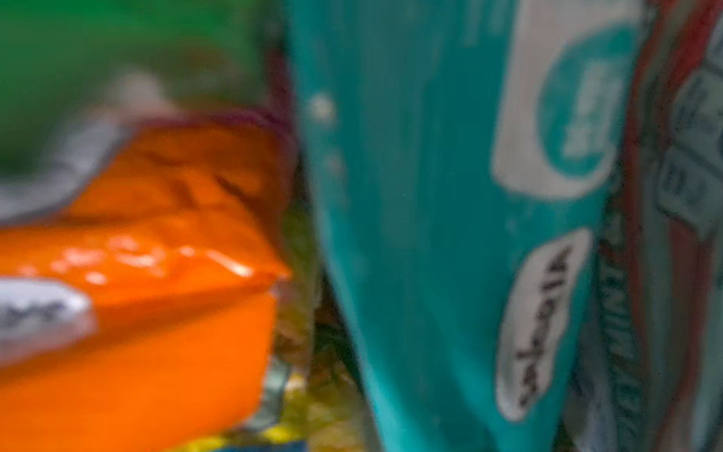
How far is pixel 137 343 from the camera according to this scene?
6.1 centimetres

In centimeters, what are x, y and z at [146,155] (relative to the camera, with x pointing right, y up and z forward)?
(-2.1, 0.6, 6.3)

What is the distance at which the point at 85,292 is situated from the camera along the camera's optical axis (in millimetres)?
60

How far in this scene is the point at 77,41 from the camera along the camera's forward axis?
6.2 cm

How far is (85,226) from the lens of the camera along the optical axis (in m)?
0.060

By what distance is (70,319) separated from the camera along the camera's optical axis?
0.060 metres

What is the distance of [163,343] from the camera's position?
0.200 ft

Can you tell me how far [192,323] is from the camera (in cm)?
6.1

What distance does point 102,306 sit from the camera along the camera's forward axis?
6.0 centimetres

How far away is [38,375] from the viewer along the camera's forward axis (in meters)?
0.061

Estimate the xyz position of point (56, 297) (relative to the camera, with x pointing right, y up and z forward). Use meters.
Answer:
(-0.028, -0.007, 0.060)

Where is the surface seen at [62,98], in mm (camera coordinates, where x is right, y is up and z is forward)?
(-28, 11, 63)
